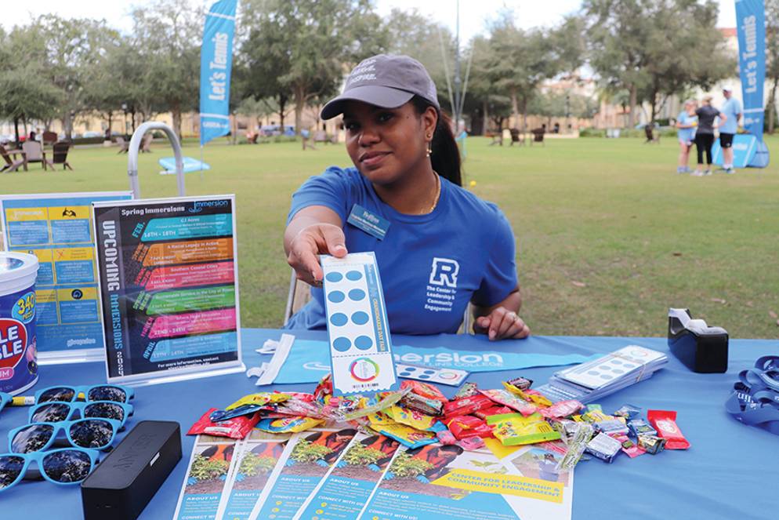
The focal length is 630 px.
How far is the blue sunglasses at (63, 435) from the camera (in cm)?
99.5
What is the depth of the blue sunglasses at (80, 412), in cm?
107.8
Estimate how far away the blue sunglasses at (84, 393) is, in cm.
115.2
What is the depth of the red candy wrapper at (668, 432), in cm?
109.1
